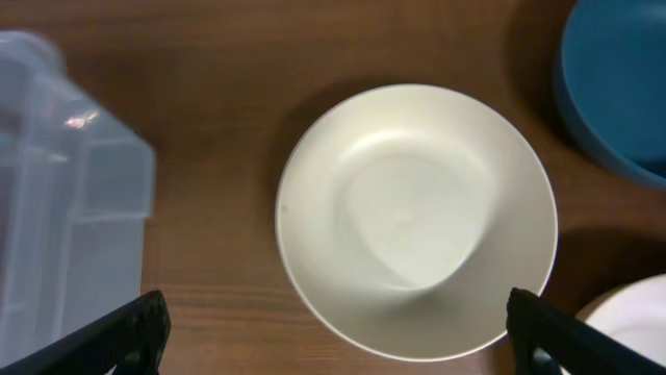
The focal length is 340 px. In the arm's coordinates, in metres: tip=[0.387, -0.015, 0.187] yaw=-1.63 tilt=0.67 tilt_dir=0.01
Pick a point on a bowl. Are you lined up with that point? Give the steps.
Bowl: pixel (417, 218)
Going straight down, the gripper lands at: (342, 284)
Gap right in the picture ≈ 0.064 m
Gap up in the picture ≈ 0.054 m
Picture right, in the arm's axes = (cos(yaw), sin(yaw)) = (cos(-1.63), sin(-1.63)) = (-0.059, -0.998)
Picture up, in the arm's axes = (-sin(yaw), cos(yaw)) = (0.998, -0.059)
Move = gap right × picture right + gap up × picture up = 0.064 × (-0.059, -0.998) + 0.054 × (0.998, -0.059) = (0.050, -0.067) m
Goal = tip + move = (0.387, -0.015) + (0.050, -0.067) = (0.437, -0.082) m
Distance to move = √(0.050² + (-0.067)²) = 0.084 m
Lined up (within 0.02 m)? 0.084 ≥ 0.02, so no
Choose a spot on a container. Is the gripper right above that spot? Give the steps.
Container: pixel (77, 163)
Going straight down, the gripper lands at: (342, 284)
Gap right in the picture ≈ -0.243 m
Gap up in the picture ≈ 0.103 m
Picture right, in the arm's axes = (cos(yaw), sin(yaw)) = (cos(-1.63), sin(-1.63)) = (-0.059, -0.998)
Picture up, in the arm's axes = (-sin(yaw), cos(yaw)) = (0.998, -0.059)
Move = gap right × picture right + gap up × picture up = -0.243 × (-0.059, -0.998) + 0.103 × (0.998, -0.059) = (0.117, 0.236) m
Goal = tip + move = (0.387, -0.015) + (0.117, 0.236) = (0.504, 0.221) m
Distance to move = √(0.117² + 0.236²) = 0.263 m
Lined up (within 0.02 m)? 0.263 ≥ 0.02, so no
